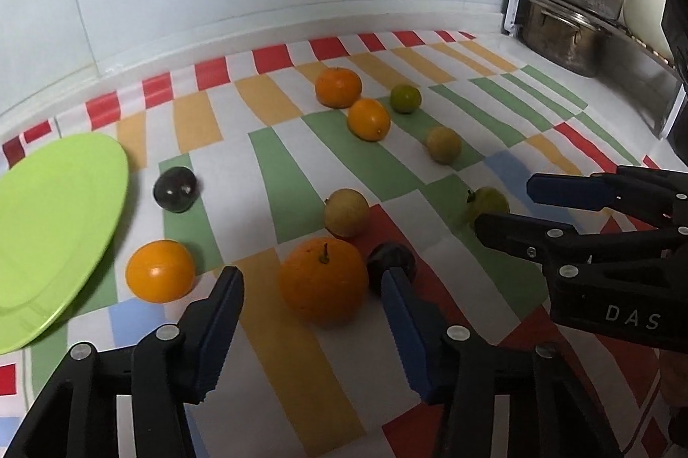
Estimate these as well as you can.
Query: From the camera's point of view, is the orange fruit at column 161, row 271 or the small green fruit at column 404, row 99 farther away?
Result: the small green fruit
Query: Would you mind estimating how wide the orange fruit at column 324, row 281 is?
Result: 0.039m
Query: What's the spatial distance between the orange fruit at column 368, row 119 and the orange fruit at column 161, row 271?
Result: 0.174m
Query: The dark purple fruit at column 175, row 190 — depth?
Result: 0.182m
